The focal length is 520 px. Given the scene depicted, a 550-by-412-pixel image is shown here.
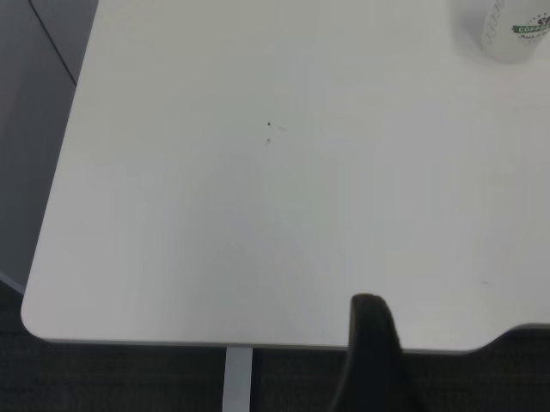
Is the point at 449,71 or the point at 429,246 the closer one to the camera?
the point at 429,246

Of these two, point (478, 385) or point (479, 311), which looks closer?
point (479, 311)

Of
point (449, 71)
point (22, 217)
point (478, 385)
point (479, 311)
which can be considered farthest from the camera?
point (478, 385)

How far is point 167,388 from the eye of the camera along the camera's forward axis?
47.15 inches

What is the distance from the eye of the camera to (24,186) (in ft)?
2.64

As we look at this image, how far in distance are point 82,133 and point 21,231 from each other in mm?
332

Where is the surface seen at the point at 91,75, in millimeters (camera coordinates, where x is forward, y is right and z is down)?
(598, -213, -154)

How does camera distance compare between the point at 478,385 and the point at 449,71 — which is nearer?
the point at 449,71

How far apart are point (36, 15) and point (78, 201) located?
16.12 inches

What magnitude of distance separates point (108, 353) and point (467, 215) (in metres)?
0.99

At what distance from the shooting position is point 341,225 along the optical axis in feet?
1.66

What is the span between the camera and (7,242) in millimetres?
784

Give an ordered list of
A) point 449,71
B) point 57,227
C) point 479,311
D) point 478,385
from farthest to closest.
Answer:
point 478,385, point 449,71, point 57,227, point 479,311

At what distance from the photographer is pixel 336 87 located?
0.58 m

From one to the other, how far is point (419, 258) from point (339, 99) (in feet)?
0.65

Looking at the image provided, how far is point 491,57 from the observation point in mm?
591

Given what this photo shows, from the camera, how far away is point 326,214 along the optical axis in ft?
1.68

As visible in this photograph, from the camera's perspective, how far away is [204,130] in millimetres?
560

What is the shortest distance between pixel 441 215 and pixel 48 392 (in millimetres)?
1058

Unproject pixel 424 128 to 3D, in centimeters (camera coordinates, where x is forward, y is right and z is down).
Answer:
(55.2, 15.0, -8.8)

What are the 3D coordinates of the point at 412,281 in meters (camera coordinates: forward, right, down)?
(0.479, 0.119, 0.063)

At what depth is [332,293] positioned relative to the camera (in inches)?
18.75

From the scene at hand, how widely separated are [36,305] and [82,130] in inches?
7.52
